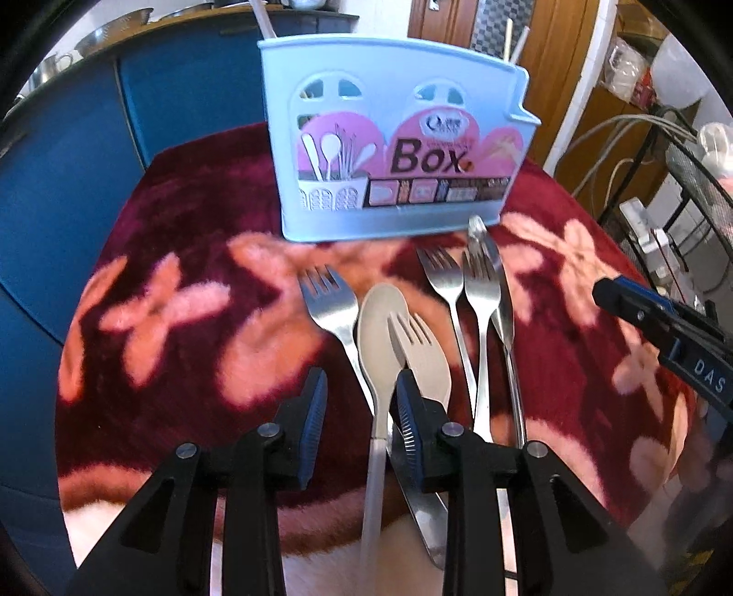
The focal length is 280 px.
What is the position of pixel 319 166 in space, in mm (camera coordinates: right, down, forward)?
(-27, -80, 145)

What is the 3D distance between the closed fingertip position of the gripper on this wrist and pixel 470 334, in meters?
0.065

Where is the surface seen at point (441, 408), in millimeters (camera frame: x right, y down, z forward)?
(26, 35, 90)

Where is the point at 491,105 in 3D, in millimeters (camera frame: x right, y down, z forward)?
(75, -119, 124)

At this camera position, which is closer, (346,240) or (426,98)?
(426,98)

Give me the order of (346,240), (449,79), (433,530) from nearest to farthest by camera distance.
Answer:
(433,530), (449,79), (346,240)

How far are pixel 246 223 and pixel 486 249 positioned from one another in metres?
0.180

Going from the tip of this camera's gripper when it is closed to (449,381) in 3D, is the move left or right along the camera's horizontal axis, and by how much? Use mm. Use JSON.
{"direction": "right", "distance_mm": 39}

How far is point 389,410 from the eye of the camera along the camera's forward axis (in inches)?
4.55

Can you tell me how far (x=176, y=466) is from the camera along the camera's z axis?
0.056 m

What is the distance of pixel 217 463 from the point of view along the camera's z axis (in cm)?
6.4

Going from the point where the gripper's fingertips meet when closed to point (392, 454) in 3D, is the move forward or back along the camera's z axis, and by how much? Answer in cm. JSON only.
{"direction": "back", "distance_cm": 2.4}

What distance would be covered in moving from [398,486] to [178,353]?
0.131 metres

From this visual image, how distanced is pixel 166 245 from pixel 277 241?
97 millimetres

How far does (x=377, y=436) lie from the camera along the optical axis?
10.9 centimetres

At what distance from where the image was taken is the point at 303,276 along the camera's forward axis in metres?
0.168

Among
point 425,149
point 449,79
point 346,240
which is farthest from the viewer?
point 346,240

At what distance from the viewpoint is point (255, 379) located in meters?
0.128

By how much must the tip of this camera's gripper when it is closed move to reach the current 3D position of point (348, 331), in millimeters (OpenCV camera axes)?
(-8, -22, 8)

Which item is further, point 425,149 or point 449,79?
point 425,149

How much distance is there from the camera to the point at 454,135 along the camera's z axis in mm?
140

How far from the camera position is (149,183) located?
24.2 cm

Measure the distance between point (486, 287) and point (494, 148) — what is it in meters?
0.096

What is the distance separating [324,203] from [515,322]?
0.141 meters

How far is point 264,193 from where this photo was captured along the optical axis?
8.77 inches

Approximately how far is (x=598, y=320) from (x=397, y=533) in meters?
0.203
